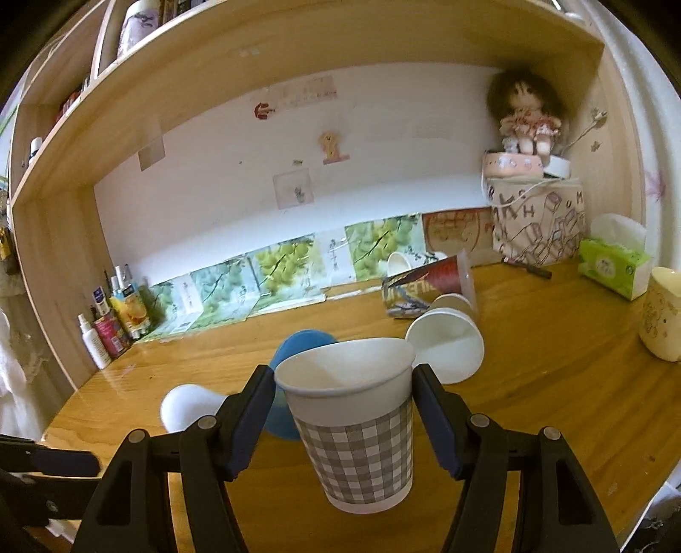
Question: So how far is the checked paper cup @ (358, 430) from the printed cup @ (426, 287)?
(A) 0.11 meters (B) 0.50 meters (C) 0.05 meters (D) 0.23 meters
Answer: D

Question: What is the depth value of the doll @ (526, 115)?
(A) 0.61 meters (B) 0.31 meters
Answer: B

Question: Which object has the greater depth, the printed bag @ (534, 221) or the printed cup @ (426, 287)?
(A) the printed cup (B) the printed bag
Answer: B

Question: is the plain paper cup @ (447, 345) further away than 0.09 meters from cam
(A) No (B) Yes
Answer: B

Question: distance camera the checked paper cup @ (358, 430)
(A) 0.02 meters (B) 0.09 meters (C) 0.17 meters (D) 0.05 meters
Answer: B

